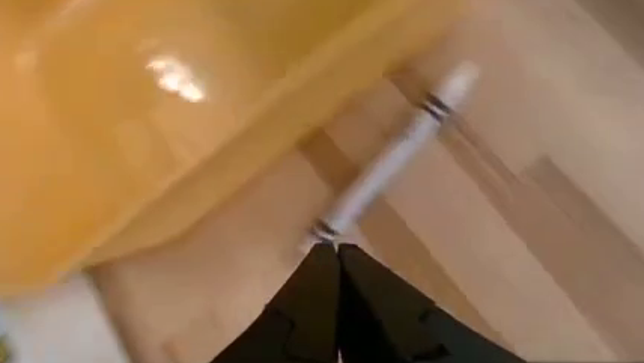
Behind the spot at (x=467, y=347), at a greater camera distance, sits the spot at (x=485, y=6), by 123 mm.
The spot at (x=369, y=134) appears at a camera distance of 186 mm.
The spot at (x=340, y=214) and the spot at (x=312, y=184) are 16 mm apart.
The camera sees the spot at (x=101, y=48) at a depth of 203 mm.
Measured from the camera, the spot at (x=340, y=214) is 182 mm away.
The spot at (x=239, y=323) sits 184 mm from the camera.
